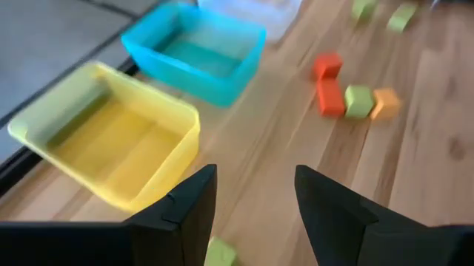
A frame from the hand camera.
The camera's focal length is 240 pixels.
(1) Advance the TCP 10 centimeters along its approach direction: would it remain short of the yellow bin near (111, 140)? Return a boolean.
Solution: True
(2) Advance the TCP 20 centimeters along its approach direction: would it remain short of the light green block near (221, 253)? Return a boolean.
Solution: False
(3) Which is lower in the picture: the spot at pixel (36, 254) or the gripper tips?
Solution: The spot at pixel (36, 254) is lower in the picture.
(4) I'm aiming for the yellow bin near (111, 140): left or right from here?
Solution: I'd say left.
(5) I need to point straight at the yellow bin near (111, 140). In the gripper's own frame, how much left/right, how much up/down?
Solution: Aligning the claw with the yellow bin near (111, 140) in gripper coordinates takes 18.3 centimeters left and 6.2 centimeters down.
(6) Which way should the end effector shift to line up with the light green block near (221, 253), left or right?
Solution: My answer: left.
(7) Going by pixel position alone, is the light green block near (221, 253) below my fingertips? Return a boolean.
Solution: True.
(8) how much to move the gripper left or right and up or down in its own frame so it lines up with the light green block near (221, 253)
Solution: Move the gripper 2.8 centimeters left and 14.0 centimeters down.
